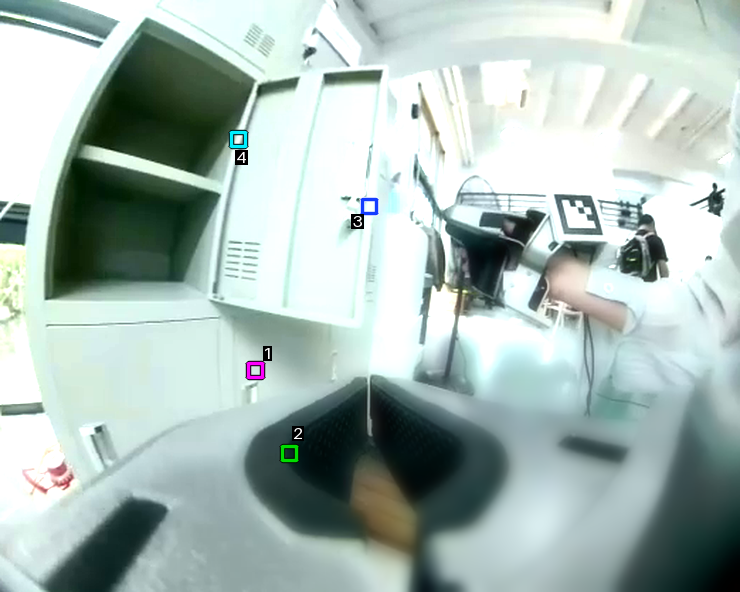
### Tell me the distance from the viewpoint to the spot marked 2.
In this image, the depth of the spot marked 2 is roughly 5.7 cm.

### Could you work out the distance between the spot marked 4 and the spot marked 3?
The vector from the spot marked 4 to the spot marked 3 has a length of 26.7 cm.

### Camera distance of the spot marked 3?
The spot marked 3 sits 27.1 cm from the camera.

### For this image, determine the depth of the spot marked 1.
Along the camera's viewing axis, the spot marked 1 is 40.0 cm out.

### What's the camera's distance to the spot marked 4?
The spot marked 4 is at a depth of 27.3 cm.

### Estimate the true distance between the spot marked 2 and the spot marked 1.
The spot marked 2 and the spot marked 1 are 41.4 cm apart.

